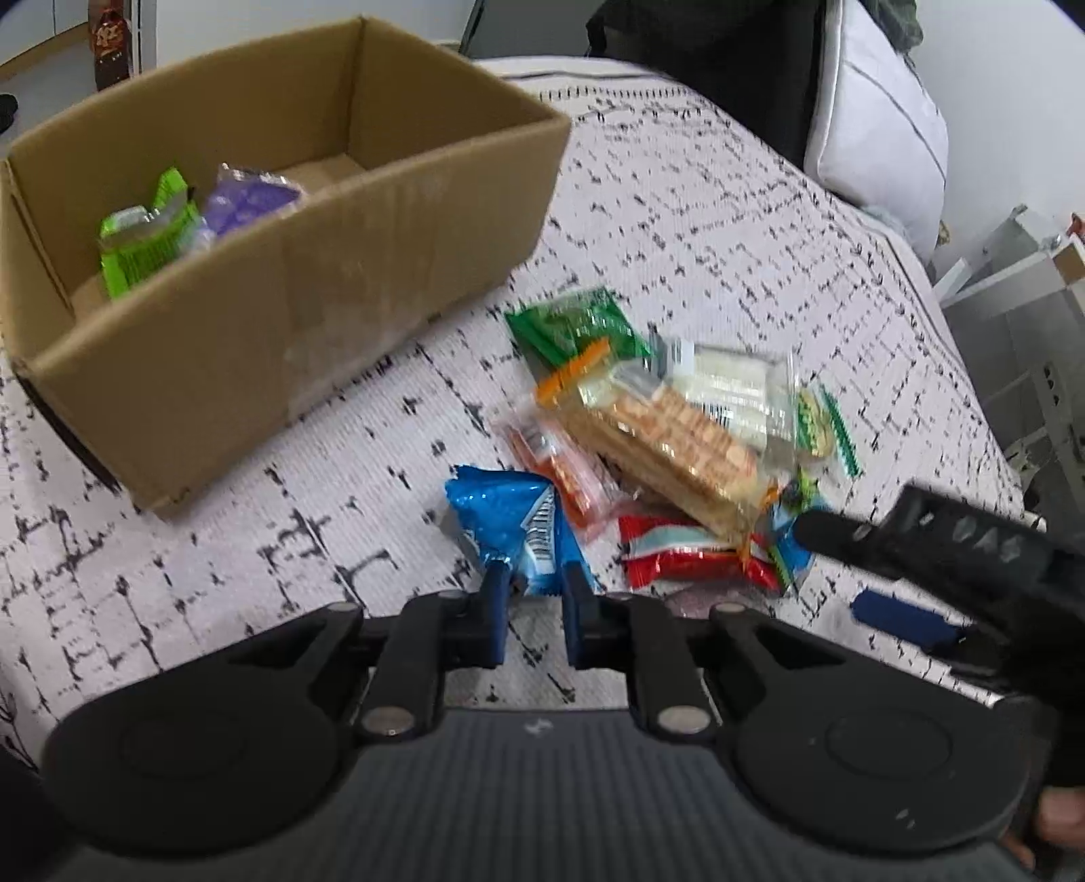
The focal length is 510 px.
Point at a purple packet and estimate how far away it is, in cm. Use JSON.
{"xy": [247, 200], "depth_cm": 17.7}
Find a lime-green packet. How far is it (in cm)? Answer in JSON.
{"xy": [140, 236], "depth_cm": 15.7}
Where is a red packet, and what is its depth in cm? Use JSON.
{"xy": [685, 557], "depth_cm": 18.6}
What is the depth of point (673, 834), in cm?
4.0
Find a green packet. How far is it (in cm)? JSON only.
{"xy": [576, 325], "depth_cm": 21.2}
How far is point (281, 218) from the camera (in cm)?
10.0
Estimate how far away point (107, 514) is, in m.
0.142
